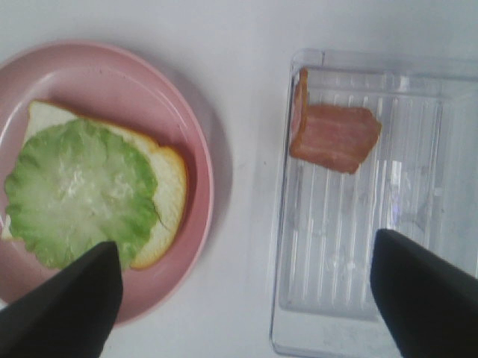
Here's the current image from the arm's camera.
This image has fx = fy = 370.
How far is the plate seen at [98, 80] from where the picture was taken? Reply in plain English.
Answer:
The plate has a depth from the camera of 28.8 cm.
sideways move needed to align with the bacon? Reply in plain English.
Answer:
The left/right displacement of the bacon relative to the tool tip is 7.5 cm to the right.
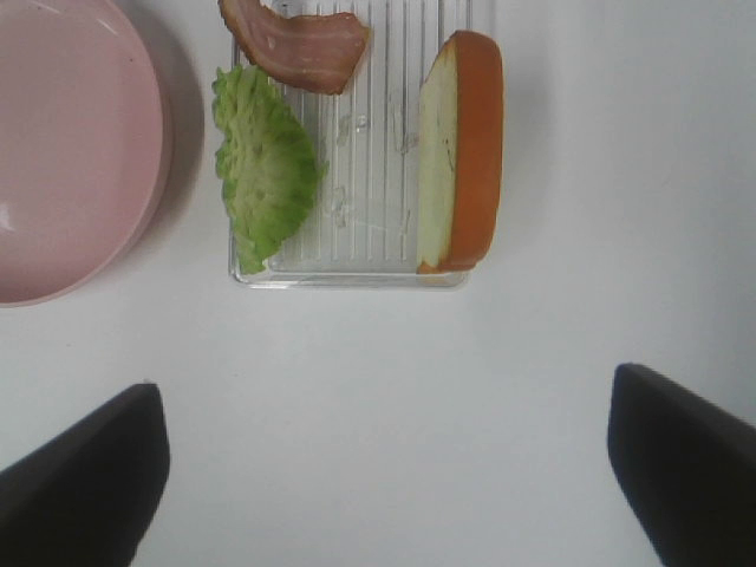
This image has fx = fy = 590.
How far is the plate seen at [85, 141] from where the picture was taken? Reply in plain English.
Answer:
The plate seen at [85, 141] has a depth from the camera of 37.5 cm.
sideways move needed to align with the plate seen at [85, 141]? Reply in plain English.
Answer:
The left/right displacement of the plate seen at [85, 141] relative to the tool tip is 17.8 cm to the left.
